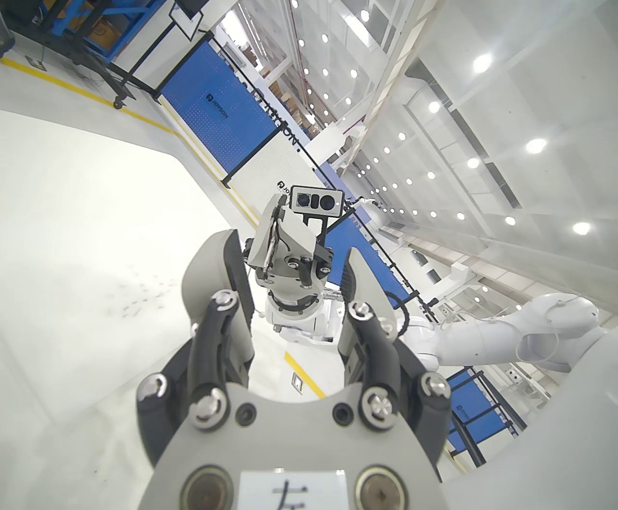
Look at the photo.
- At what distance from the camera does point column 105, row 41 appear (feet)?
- 6.7 ft
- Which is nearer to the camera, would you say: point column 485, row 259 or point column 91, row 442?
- point column 91, row 442
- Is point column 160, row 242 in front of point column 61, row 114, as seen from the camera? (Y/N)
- Y
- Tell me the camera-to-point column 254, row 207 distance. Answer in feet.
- 10.6 ft
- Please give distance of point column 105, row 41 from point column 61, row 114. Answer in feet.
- 4.7 ft
